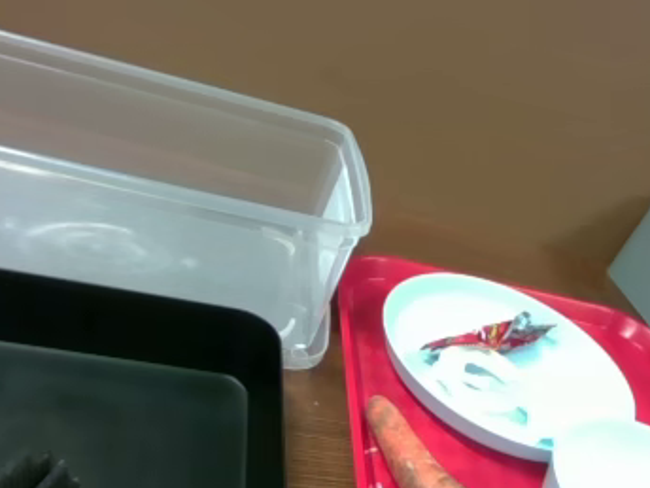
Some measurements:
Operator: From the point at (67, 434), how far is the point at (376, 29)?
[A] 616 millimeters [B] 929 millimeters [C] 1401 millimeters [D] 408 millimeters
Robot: D
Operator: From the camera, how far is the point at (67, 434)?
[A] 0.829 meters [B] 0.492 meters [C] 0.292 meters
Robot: C
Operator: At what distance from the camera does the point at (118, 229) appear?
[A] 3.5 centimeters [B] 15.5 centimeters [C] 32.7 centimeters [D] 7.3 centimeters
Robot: C
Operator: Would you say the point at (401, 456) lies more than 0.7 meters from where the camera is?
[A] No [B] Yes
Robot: A
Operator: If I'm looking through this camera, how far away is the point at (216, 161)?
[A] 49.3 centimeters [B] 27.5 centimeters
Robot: A
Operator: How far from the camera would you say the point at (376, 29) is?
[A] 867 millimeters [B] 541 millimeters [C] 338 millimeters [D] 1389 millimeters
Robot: B
